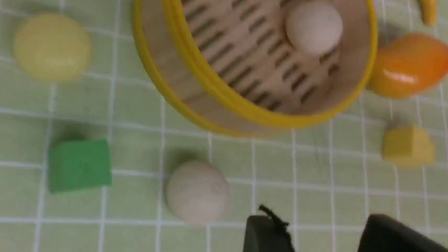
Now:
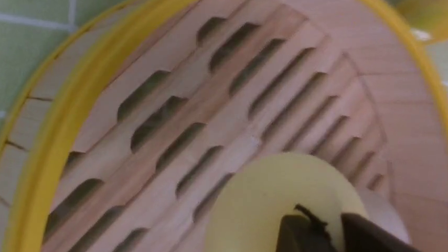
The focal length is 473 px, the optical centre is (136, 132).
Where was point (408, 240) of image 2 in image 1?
[344, 21]
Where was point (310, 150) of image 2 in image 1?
out of view
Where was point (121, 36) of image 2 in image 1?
out of view
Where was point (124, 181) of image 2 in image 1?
out of view
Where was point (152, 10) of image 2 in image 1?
out of view
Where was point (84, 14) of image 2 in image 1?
out of view
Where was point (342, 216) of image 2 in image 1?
on the gripper
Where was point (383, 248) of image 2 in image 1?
on the gripper
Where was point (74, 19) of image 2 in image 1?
out of view
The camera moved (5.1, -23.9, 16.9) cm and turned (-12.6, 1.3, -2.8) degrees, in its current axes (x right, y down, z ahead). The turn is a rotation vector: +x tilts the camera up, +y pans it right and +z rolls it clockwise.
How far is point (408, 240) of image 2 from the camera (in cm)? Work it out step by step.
In image 1: (344, 21)
Lens distortion: small
Corrected for the turn = (344, 21) rotated by (12.6, -1.3, 2.8) degrees = (355, -84)
Parallax in y = -84 - 240 = -324 px
Pixels from centre = -84 - 132 = -216 px
Depth = (focal length * move down - pixels from centre * move ahead) / parallax = (473 * (-23.9) - (-216) * 16.9) / (-324) = (-11304.7 - (-3650.4)) / (-324) = -7654.3 / (-324) = 23.6 cm
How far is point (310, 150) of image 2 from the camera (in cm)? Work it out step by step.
In image 1: out of view, so can't triangulate
Depth ~ 23.7 cm
